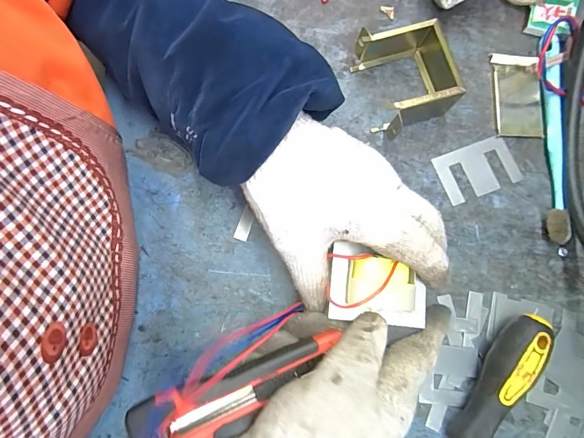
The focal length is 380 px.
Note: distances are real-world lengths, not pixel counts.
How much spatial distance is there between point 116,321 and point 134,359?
0.090 metres

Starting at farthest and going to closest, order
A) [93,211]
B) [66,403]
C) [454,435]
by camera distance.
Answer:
1. [454,435]
2. [93,211]
3. [66,403]

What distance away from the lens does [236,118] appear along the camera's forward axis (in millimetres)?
233

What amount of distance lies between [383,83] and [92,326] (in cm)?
30.0

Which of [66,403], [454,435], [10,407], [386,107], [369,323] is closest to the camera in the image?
[10,407]

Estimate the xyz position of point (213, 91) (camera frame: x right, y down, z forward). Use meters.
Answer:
(-0.049, -0.079, 0.231)

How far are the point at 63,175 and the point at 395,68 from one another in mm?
287

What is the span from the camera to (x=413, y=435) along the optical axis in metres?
0.293

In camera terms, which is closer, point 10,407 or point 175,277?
point 10,407

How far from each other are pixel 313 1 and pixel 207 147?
8.36 inches

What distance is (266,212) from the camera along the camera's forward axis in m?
0.246

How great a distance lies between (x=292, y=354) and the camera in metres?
0.244

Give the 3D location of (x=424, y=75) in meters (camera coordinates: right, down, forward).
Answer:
(0.119, -0.130, 0.351)

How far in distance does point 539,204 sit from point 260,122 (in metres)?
0.252

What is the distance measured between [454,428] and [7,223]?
0.306 m

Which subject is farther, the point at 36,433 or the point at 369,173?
the point at 369,173

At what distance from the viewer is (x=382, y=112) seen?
34.1 cm

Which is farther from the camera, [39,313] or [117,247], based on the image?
[117,247]

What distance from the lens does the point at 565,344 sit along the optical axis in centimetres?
31.2

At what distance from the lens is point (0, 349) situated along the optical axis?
0.436 ft

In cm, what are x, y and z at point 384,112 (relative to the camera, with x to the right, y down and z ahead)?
(8.1, -9.4, 34.1)

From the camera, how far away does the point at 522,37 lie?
36.0 cm

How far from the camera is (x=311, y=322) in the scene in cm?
26.1
